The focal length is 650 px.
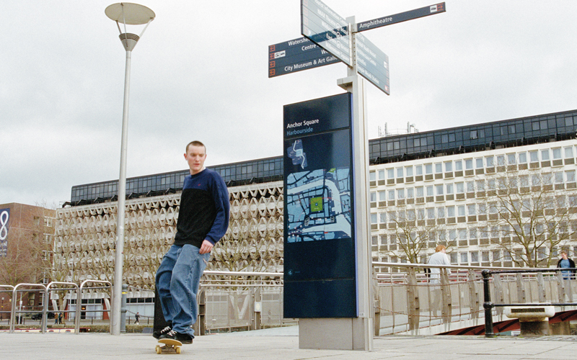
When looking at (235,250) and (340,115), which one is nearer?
(340,115)

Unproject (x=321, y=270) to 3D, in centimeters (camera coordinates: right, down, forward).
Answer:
(37, 103, 739)

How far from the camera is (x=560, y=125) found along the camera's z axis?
67.8 metres

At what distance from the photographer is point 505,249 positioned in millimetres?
40281

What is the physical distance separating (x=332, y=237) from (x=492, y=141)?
67.7 metres

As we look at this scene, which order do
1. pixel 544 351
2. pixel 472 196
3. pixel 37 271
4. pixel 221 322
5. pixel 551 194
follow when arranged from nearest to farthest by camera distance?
pixel 544 351 < pixel 221 322 < pixel 551 194 < pixel 37 271 < pixel 472 196

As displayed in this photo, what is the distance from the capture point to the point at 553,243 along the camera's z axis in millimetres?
38250

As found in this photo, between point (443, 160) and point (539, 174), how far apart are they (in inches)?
1112

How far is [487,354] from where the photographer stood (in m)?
6.24

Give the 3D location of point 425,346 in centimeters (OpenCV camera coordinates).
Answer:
(159, 193, 753)

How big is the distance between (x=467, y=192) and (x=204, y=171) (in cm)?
6754

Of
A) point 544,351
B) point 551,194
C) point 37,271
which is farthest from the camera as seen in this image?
point 37,271

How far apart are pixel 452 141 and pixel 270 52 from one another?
68.4m

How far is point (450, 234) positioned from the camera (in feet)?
223

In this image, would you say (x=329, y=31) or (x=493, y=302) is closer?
(x=329, y=31)

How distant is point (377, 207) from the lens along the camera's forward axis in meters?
75.7

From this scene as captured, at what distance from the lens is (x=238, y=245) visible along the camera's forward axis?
6109 centimetres

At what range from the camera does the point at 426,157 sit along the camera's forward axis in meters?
75.5

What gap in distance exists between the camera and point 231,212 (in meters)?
79.1

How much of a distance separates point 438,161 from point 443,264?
197 feet

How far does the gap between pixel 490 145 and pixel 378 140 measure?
13.7m

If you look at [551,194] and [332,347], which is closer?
[332,347]

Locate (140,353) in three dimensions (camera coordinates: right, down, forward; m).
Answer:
(-1.37, 1.61, 6.02)
